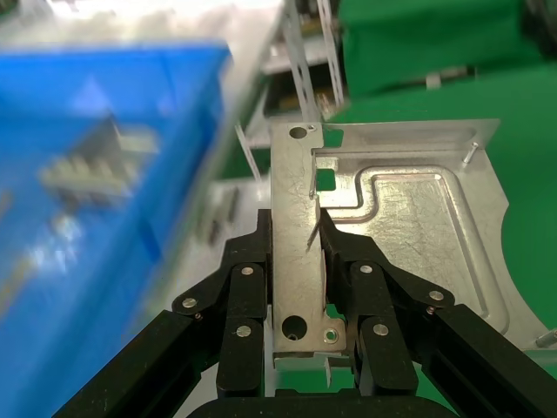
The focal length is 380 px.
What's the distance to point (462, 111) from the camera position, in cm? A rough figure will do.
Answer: The camera is 71 centimetres from point (462, 111).
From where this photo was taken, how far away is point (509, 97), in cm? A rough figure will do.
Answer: 70 centimetres.
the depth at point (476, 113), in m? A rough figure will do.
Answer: Somewhere near 0.70 metres.
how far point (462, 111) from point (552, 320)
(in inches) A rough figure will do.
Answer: Straight line: 17 inches.
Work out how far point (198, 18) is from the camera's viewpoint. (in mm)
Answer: About 645 millimetres from the camera.
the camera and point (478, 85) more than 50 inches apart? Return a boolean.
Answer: False
